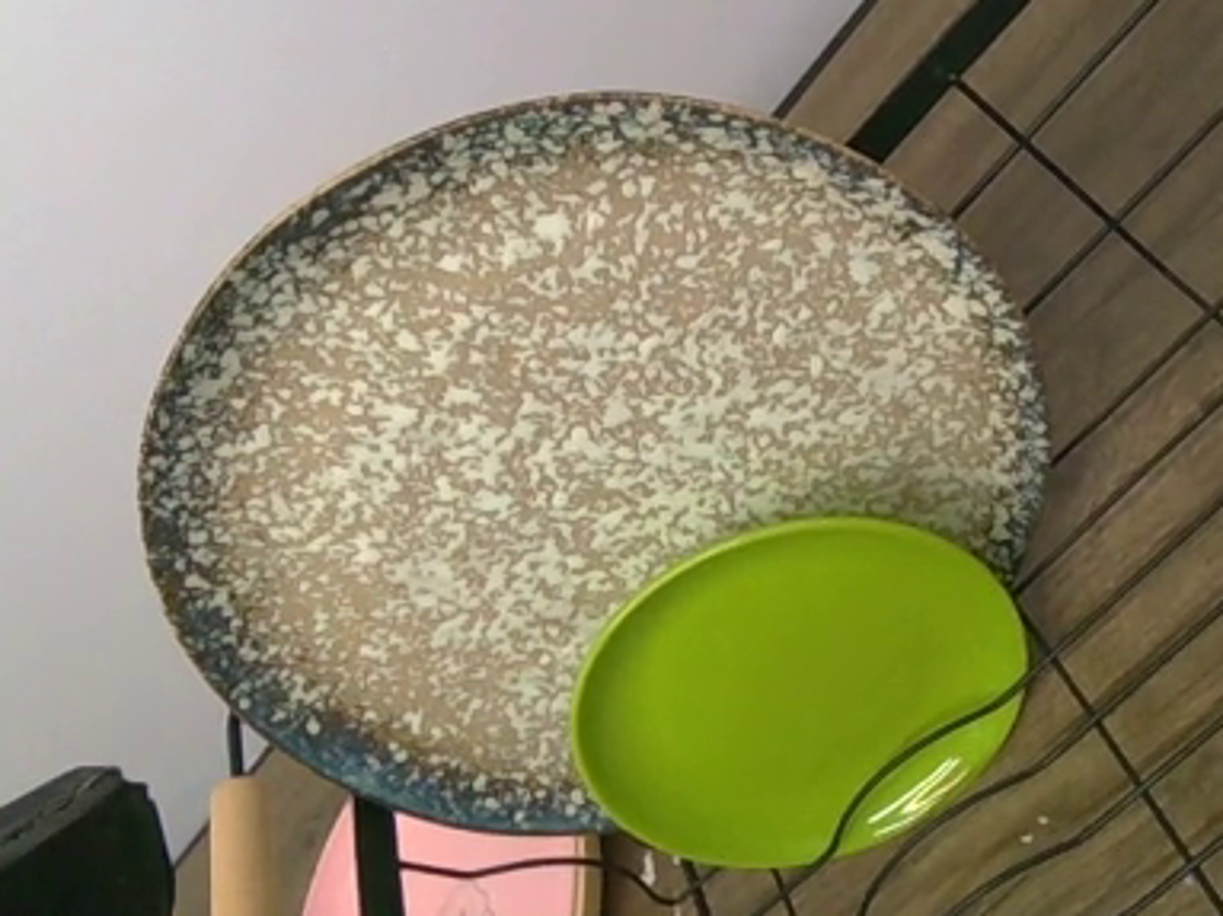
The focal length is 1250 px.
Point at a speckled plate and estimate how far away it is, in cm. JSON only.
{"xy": [579, 339], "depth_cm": 36.2}
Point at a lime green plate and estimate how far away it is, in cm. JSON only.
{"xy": [806, 649], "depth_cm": 40.9}
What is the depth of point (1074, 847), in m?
0.397
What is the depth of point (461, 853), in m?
0.596
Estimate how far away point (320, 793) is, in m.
0.743
